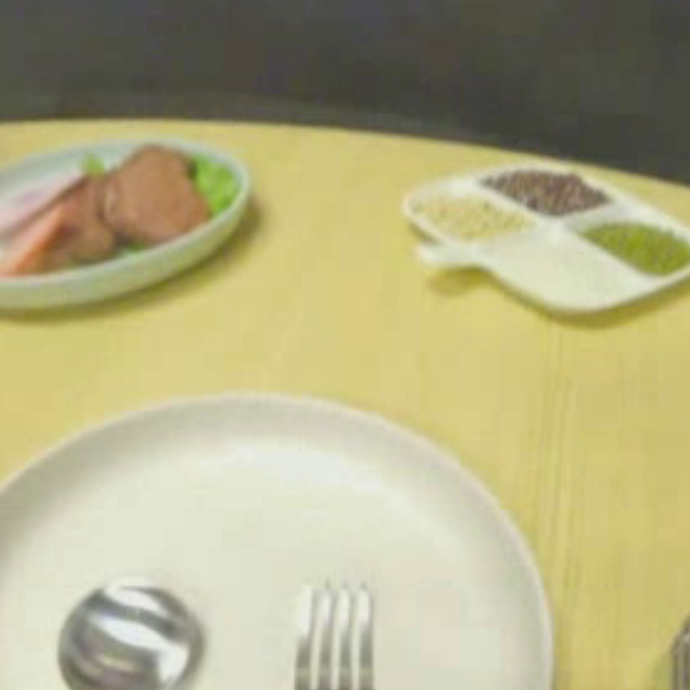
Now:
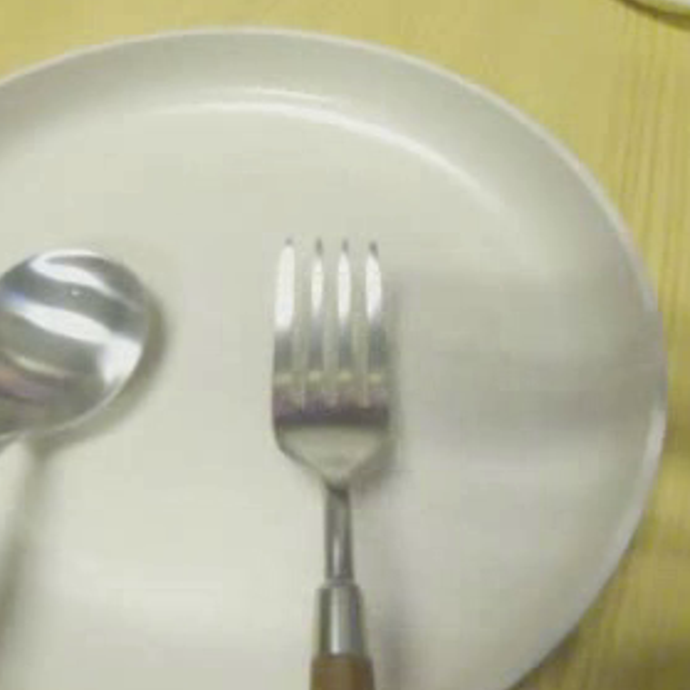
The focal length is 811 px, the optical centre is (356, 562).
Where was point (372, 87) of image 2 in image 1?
[337, 437]
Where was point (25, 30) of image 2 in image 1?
[72, 381]
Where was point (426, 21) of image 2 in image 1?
[378, 363]
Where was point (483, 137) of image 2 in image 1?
[420, 469]
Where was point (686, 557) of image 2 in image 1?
out of view
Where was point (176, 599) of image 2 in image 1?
out of view
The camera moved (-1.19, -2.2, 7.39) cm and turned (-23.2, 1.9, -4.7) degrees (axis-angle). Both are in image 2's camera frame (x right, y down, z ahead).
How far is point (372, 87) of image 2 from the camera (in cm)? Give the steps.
In image 1: (337, 437)
Lens distortion: too large to triangulate
Depth ≈ 19.4 cm
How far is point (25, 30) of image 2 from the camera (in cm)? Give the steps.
In image 1: (72, 381)
Lens distortion: too large to triangulate
Depth ≈ 21.8 cm
